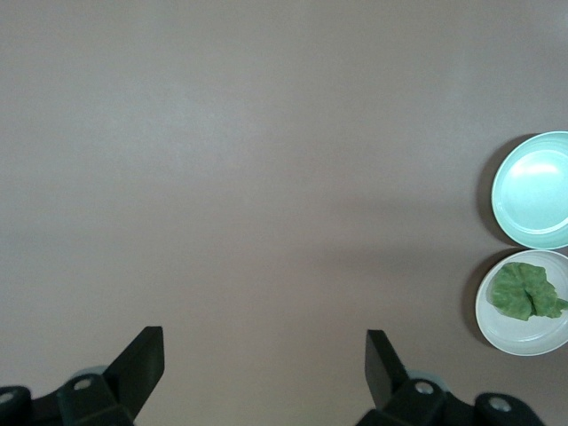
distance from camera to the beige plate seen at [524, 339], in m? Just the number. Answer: 0.625
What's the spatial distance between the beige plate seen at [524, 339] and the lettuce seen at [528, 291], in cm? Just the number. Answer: 9.8
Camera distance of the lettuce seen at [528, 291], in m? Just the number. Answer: 0.599
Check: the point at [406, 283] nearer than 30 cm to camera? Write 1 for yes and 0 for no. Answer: 0
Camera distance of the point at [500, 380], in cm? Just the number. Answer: 64.4
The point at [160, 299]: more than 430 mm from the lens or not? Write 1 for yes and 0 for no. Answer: 1
